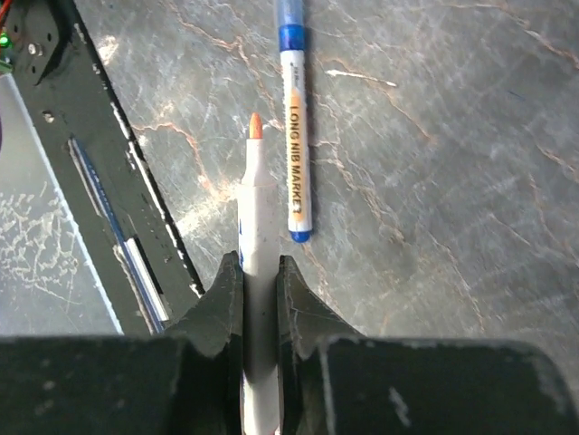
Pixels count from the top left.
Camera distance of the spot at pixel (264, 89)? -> 20.4 cm or so.
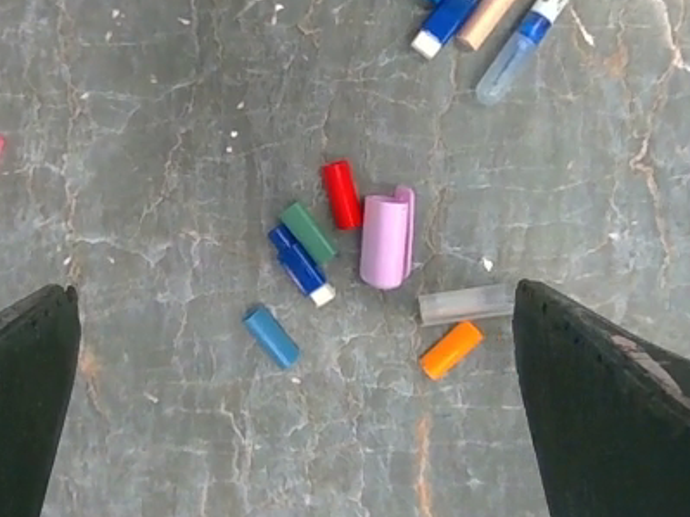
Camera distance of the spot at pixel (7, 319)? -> 11.9 cm or so.
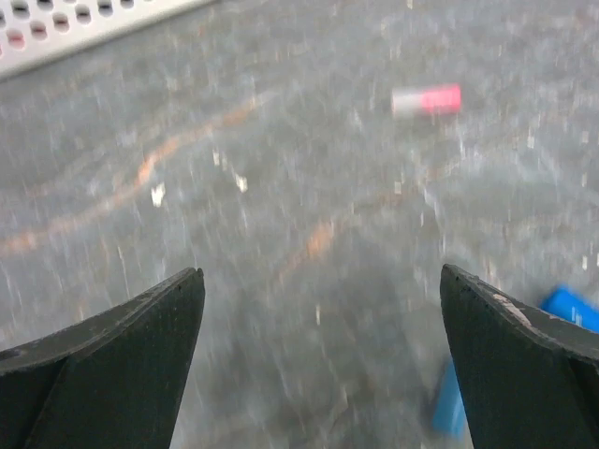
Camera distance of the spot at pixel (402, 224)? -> 20.3 cm or so.
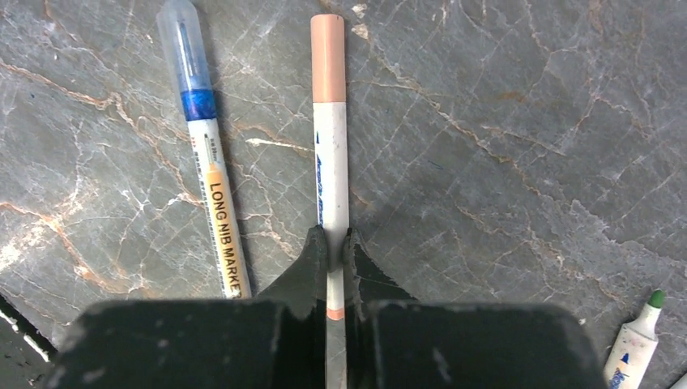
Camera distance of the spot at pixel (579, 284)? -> 15.5 cm or so.
